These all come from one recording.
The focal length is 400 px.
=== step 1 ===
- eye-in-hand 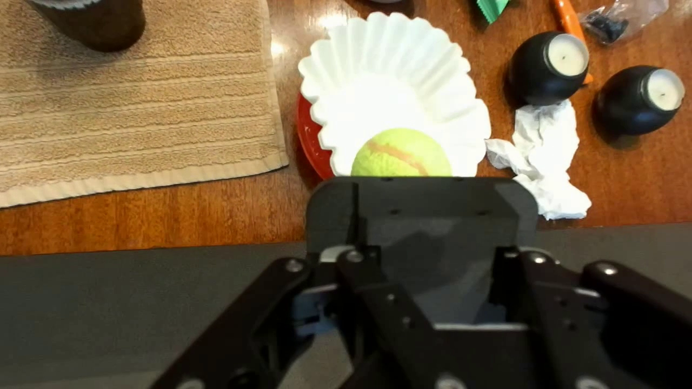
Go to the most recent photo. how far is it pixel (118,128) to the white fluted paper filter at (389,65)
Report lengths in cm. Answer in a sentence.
The distance from pixel (118,128) to the white fluted paper filter at (389,65) is 22.3 centimetres.
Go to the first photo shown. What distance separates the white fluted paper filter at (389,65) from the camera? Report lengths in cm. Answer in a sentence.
The depth at the white fluted paper filter at (389,65) is 30.0 centimetres.
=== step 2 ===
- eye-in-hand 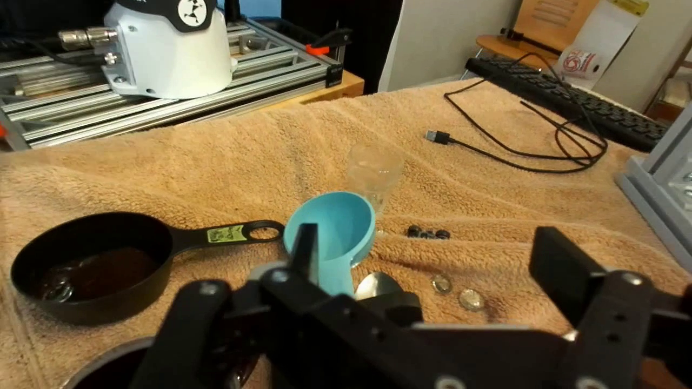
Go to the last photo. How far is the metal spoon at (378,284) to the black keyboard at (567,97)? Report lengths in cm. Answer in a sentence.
The real-world distance between the metal spoon at (378,284) and the black keyboard at (567,97) is approximately 53.3 centimetres.
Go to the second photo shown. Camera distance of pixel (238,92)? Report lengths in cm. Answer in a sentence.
Seen from the camera, pixel (238,92) lies at a depth of 57.5 centimetres.
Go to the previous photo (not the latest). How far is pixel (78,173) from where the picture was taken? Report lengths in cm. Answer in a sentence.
Pixel (78,173) sits 31.0 centimetres from the camera.
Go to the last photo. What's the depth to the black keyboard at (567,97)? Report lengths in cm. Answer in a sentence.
Seen from the camera, the black keyboard at (567,97) lies at a depth of 65.0 centimetres.
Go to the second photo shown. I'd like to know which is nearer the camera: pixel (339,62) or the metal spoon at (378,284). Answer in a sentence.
Depth-wise, of pixel (339,62) and the metal spoon at (378,284), the nearer is the metal spoon at (378,284).
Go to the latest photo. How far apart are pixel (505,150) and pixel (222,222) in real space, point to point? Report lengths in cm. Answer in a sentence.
Taking depth into account, pixel (505,150) and pixel (222,222) are 37.4 centimetres apart.
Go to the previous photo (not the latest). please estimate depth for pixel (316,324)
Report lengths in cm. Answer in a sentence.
The z-distance from the camera to pixel (316,324) is 11.9 centimetres.
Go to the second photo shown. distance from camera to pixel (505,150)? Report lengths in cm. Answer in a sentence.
The photo places pixel (505,150) at a depth of 52.2 centimetres.
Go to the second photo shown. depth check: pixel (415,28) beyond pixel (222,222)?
Yes
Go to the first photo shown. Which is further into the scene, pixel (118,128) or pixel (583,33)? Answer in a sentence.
Seen from the camera, of pixel (118,128) and pixel (583,33) the further one is pixel (583,33).
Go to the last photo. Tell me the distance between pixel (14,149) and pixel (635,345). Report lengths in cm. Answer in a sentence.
The real-world distance between pixel (14,149) and pixel (635,345) is approximately 53.6 centimetres.
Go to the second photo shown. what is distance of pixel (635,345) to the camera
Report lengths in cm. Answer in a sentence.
The distance from the camera to pixel (635,345) is 8.2 centimetres.
